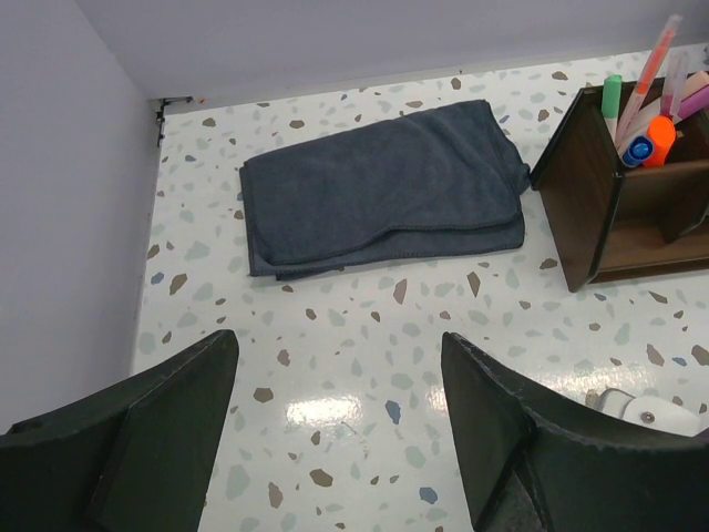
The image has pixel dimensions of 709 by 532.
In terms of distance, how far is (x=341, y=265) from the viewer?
444 millimetres

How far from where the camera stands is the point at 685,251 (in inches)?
15.08

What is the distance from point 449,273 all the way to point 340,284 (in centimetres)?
11.2

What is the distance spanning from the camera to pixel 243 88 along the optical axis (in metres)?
0.58

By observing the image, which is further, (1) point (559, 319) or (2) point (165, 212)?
(2) point (165, 212)

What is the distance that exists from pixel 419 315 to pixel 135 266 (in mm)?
322

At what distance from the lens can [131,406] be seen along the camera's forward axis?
8.2 cm

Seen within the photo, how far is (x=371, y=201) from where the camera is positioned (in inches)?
18.45

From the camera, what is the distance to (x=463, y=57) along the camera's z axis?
0.56 metres

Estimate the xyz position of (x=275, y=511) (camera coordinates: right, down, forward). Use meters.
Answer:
(-0.074, 0.207, 0.367)

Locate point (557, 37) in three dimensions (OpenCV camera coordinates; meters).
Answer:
(0.252, -0.298, 0.549)

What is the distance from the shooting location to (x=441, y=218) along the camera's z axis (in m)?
0.45

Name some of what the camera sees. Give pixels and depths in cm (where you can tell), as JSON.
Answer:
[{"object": "folded dark blue cloth", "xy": [382, 184], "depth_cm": 47.7}, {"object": "organiser", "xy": [620, 211]}]

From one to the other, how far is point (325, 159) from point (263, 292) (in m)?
0.17

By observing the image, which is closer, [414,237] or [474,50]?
[414,237]

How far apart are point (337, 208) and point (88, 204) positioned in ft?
0.85

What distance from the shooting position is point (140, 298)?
0.47 metres

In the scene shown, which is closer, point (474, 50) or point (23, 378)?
point (23, 378)
